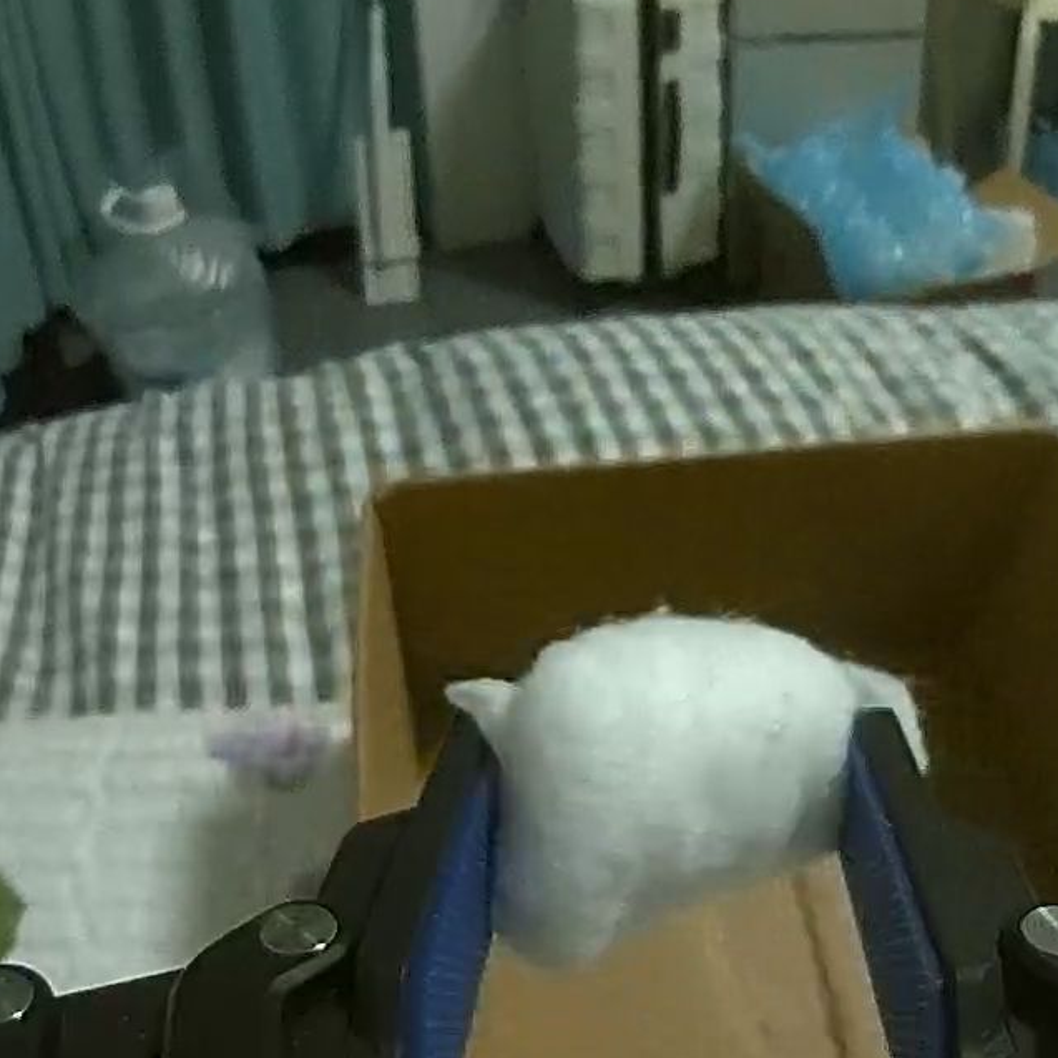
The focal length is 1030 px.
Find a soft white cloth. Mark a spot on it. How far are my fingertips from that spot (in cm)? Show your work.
Where the fingertips would meet: at (663, 745), depth ~ 13.1 cm
Soft white cloth: at (671, 753), depth ~ 9.8 cm
Forward = object depth - fingertip depth = 9.8 - 13.1 = -3.3 cm
Right of the fingertips ~ 0.1 cm
Down from the fingertips ~ -0.8 cm
Distance = sqrt(forward**2 + right**2 + down**2) = sqrt((-3.3)**2 + 0.1**2 + (-0.8)**2) = 3.4 cm
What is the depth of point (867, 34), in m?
1.743
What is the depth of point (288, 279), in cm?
208.6
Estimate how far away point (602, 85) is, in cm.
164.6
